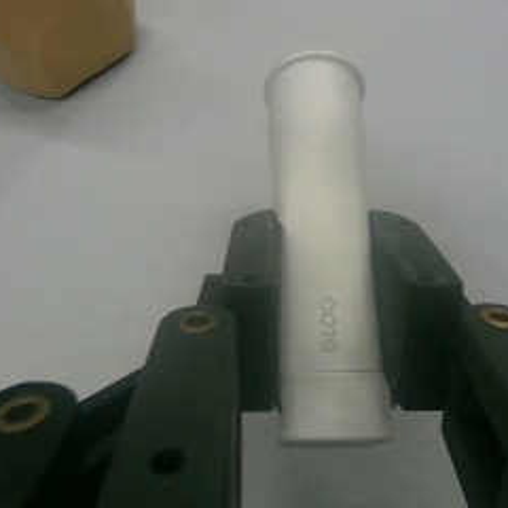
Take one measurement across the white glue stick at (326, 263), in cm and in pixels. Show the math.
Actual size ≈ 8.0 cm
Edge pixels: (315, 51), (336, 442)
Size in the image = sqrt((336 - 315)^2 + (442 - 51)^2) = 392 px
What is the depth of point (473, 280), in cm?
13.8
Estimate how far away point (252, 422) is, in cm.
11.5
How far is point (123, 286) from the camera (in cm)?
14.5
